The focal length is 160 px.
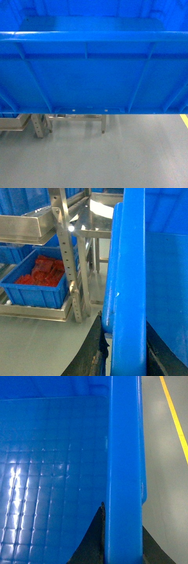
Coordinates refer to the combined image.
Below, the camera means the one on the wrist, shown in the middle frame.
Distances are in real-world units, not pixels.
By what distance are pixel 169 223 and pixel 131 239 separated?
227mm

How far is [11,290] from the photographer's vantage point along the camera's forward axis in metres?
0.93

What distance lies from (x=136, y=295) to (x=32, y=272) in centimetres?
111.3

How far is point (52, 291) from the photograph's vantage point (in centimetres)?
88.6

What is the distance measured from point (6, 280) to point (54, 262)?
1.082 ft

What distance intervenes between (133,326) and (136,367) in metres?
0.02

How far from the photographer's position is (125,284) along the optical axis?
7.9 centimetres

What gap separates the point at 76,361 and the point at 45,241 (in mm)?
640

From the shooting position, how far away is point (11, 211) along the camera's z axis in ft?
1.96

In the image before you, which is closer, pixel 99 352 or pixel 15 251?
pixel 99 352

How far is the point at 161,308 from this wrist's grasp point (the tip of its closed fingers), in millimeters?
158

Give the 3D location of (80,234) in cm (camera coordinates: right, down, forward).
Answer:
(-6.3, -22.4, 76.5)

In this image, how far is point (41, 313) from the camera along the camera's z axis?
941mm

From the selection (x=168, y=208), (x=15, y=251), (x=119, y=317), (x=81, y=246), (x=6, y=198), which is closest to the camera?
(x=119, y=317)

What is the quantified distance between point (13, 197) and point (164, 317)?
63.1 centimetres

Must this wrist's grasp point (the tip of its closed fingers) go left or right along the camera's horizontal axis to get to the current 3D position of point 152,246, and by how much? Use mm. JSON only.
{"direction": "right", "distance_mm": 87}

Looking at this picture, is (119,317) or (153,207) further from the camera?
(153,207)

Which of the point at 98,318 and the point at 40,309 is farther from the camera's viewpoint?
the point at 40,309

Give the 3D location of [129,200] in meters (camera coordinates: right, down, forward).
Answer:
(0.024, -0.054, 0.105)

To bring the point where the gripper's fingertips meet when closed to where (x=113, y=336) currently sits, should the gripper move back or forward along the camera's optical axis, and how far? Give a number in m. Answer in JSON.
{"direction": "back", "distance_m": 0.030}

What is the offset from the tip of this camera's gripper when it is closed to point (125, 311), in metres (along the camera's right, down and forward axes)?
(-0.003, -0.011, -0.026)

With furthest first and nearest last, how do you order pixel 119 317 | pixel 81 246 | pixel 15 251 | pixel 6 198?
pixel 15 251 > pixel 81 246 > pixel 6 198 > pixel 119 317

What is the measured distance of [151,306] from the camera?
234mm

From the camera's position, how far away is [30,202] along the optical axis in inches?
27.82

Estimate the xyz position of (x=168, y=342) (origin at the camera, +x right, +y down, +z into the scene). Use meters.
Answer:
(0.103, 0.083, 0.208)

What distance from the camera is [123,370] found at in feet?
0.20

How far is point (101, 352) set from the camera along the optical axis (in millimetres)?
80
